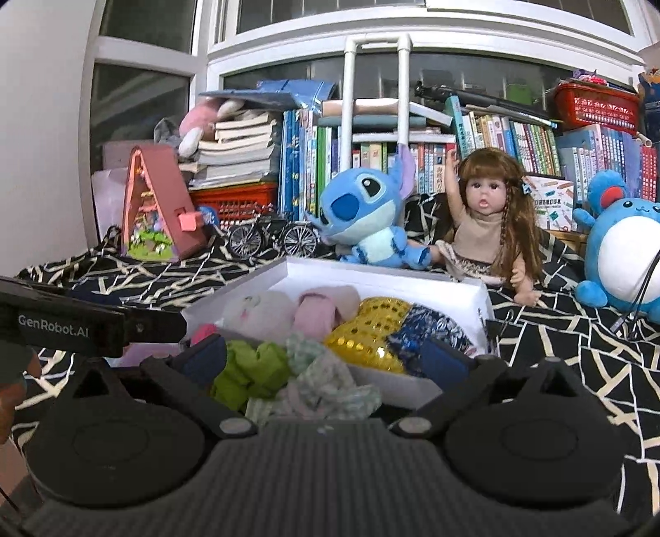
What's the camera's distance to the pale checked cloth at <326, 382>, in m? About 0.175 metres.
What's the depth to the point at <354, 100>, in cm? About 57.7 centimetres.
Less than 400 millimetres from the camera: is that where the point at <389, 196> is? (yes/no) No.
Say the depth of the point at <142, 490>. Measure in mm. About 36 millimetres.
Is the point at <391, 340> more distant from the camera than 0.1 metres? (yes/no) Yes.
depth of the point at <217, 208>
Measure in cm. About 67.5 centimetres.
